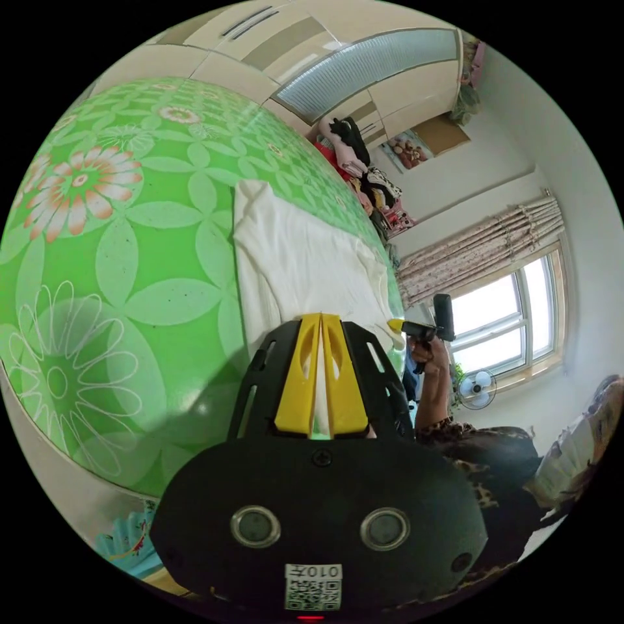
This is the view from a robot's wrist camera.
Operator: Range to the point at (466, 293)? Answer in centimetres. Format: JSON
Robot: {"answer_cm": 171.4}
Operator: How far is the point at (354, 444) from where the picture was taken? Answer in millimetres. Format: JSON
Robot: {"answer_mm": 49}
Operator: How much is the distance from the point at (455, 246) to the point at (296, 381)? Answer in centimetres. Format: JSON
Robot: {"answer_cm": 213.1}
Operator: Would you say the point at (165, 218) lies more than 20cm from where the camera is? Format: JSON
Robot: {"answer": false}
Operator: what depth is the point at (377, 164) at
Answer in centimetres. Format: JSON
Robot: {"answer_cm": 163.8}
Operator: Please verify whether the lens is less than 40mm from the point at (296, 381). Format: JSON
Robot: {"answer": false}
